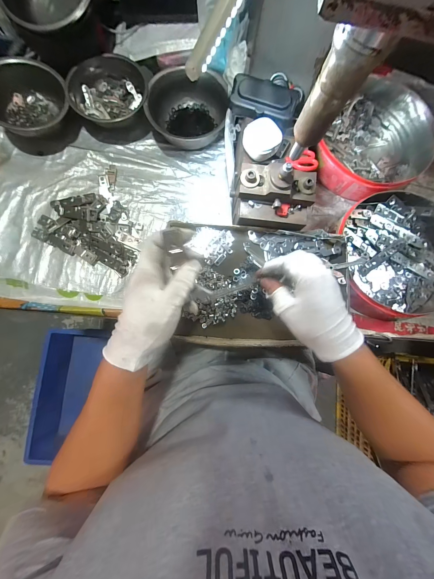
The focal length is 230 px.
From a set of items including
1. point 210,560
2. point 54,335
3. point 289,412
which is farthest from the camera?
point 54,335

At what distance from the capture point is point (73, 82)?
1.441 ft

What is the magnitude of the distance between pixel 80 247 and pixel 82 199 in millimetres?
93

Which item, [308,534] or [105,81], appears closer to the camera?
[308,534]

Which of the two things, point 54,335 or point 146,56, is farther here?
point 54,335

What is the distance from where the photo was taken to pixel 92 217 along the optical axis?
42.2 cm

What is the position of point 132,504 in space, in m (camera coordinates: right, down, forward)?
(-0.075, 0.190, 0.201)

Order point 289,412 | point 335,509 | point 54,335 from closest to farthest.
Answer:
point 335,509 < point 289,412 < point 54,335

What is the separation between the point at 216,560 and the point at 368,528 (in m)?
0.126

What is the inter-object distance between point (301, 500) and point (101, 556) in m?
0.165

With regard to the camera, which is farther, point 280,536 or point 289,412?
point 289,412

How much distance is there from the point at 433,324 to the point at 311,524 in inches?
19.52

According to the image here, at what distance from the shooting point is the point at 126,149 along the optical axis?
0.463 metres

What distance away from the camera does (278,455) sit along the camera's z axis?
244mm

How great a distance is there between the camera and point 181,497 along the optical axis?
19.9cm

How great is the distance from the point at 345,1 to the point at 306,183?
24.1 cm

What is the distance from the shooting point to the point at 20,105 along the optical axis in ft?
1.472

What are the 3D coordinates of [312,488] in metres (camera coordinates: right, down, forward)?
(0.089, 0.185, 0.213)

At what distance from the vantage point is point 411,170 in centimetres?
49.9

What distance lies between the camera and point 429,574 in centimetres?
16.5

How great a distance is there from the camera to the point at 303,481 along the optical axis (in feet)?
0.714

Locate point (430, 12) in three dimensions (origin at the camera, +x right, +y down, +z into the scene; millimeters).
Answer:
(111, -144, 119)

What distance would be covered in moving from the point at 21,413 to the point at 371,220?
55.39 inches
